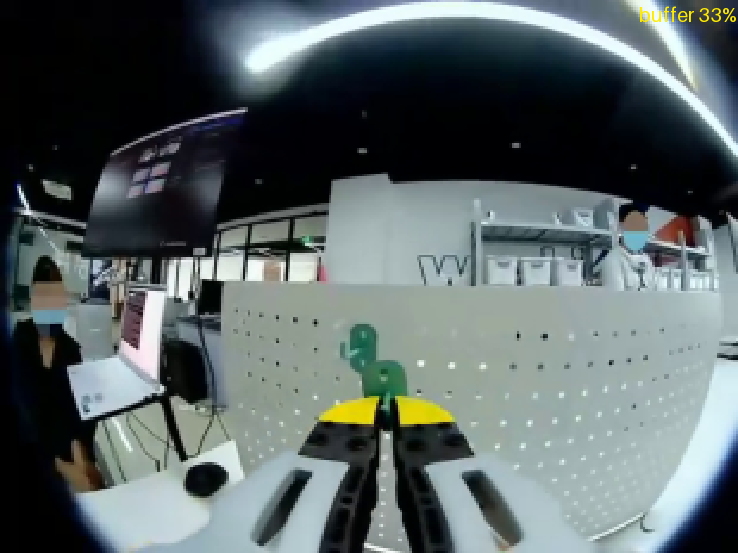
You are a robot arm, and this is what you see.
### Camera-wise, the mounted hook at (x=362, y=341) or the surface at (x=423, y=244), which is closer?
mounted hook at (x=362, y=341)

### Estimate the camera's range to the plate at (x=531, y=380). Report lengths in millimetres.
162

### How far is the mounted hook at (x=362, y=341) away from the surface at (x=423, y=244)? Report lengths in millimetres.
2618

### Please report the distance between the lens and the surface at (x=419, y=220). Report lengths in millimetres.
2775

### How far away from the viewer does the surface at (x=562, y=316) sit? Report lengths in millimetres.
158

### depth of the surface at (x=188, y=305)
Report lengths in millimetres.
2883

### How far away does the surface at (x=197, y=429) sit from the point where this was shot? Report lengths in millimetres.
1180

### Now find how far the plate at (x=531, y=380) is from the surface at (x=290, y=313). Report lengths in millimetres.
236

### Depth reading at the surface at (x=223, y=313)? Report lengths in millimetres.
280

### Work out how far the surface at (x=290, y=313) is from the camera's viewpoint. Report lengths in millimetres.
238

